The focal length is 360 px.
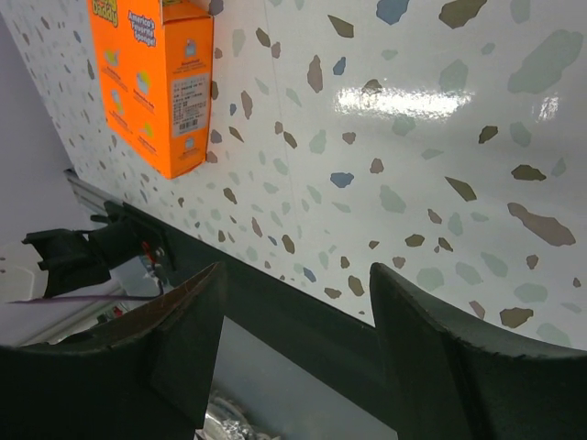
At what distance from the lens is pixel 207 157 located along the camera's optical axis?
0.338 metres

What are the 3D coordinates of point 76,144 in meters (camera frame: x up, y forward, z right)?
(0.138, 0.606, -0.381)

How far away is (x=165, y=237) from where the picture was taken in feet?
1.652

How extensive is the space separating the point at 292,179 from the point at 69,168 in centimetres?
65.9

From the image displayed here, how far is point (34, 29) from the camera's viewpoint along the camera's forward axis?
1.609ft

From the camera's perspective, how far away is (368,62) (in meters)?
0.188

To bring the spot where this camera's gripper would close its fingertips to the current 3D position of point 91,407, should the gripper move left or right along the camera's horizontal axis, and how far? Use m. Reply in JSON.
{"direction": "left", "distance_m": 0.031}

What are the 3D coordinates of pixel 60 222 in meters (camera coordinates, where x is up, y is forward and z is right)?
(0.007, 0.749, -0.505)

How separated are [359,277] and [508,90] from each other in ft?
0.528

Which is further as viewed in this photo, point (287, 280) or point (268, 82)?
point (287, 280)

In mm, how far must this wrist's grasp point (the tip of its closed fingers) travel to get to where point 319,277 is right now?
160

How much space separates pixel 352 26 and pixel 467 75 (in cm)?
6.5

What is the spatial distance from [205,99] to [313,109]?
0.109 meters

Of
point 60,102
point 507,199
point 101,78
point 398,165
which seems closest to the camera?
point 507,199

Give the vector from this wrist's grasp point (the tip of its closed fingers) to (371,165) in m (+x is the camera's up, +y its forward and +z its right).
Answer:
(0.054, 0.068, 0.044)

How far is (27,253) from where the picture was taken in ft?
1.440

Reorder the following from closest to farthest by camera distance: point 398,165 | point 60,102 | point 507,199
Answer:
1. point 507,199
2. point 398,165
3. point 60,102

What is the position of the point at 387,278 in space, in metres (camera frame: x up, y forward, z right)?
(-0.017, 0.120, 0.029)

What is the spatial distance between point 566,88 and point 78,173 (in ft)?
2.498

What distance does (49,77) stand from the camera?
539 mm

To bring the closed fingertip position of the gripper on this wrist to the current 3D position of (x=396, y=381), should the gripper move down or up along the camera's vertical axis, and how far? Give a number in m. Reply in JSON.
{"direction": "down", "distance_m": 0.028}

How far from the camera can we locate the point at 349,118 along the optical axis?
21.2 centimetres

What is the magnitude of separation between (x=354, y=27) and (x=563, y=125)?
108 millimetres

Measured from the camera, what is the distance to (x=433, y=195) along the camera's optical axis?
0.651 feet

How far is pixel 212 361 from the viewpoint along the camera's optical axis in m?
0.123

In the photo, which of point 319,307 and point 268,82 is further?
point 319,307

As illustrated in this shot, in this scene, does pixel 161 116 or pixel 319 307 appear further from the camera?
pixel 319 307
